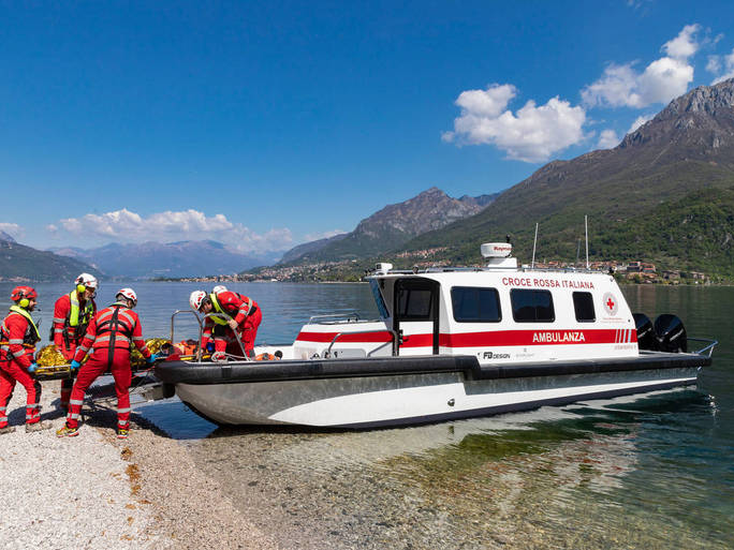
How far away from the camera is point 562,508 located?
481 cm

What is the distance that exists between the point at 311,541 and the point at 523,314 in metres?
5.27

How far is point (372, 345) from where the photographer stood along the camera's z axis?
722 centimetres

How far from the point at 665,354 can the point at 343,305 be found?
3280cm

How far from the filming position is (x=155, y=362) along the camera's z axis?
20.6 ft

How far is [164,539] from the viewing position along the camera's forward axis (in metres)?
3.66

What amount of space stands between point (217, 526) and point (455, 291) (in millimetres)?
4737

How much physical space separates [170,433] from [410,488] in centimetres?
392

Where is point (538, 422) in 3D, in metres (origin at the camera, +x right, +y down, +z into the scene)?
(2.86, 2.49, 7.56)

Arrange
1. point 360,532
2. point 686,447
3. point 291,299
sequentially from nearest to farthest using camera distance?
point 360,532 → point 686,447 → point 291,299

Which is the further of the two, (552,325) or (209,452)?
(552,325)

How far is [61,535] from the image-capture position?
11.5ft

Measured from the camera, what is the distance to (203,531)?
387cm

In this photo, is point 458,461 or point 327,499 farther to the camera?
point 458,461

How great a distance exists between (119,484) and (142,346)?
1.79 m

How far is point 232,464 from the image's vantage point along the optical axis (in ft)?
18.1

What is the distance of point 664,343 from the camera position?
33.2ft

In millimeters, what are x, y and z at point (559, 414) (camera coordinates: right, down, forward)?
(3406, 2482, 8021)

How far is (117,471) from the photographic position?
193 inches

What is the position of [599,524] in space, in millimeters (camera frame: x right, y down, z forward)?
(2314, 2501, 4527)

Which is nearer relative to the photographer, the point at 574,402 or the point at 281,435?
the point at 281,435

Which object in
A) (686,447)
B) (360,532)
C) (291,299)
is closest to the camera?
(360,532)

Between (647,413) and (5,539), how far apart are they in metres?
9.45
